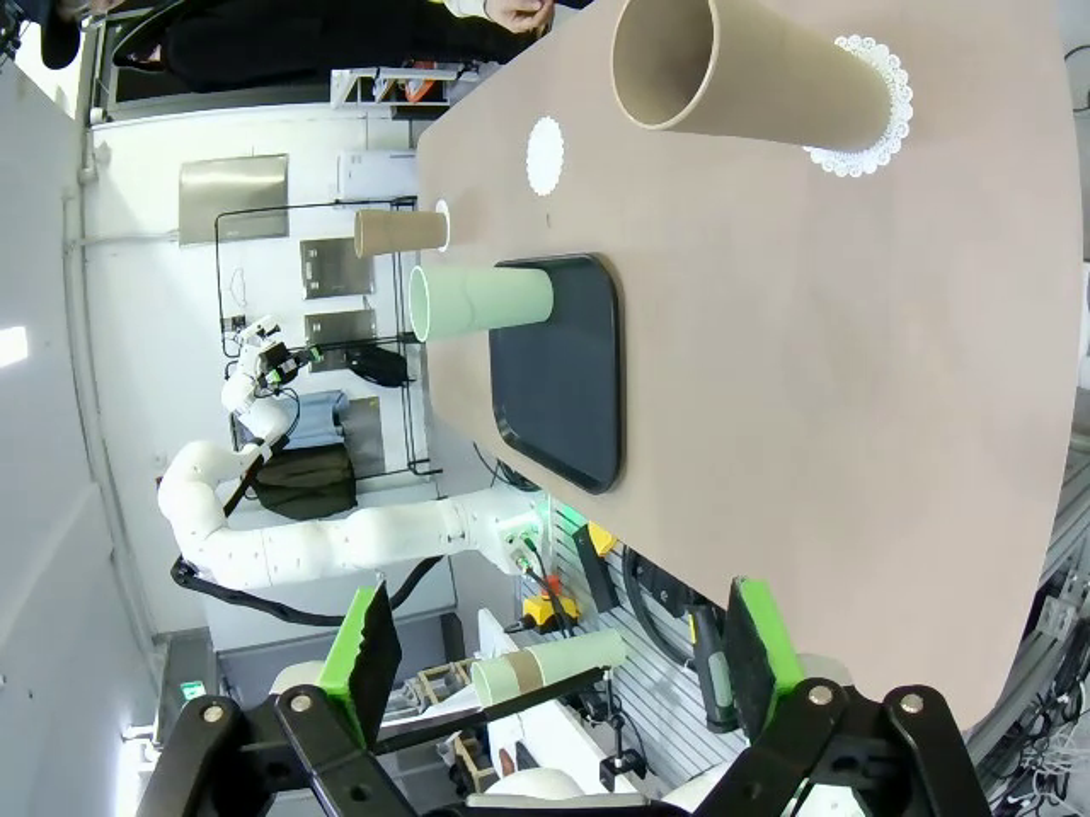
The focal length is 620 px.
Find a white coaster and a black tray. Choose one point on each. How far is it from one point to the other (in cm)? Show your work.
White coaster: pixel (547, 137), depth ≈ 69.1 cm
Black tray: pixel (557, 407), depth ≈ 76.6 cm
Gap across the image ≈ 32.8 cm
Depth gap = 76.6 − 69.1 = 7.5 cm
Distance = √(gap across the image² + depth gap²) = √(32.8² + 7.5²) = 33.6 cm
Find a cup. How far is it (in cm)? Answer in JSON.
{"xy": [751, 92], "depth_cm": 24.5}
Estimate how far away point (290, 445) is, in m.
4.062
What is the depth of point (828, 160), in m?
0.357
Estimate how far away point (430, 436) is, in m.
4.593
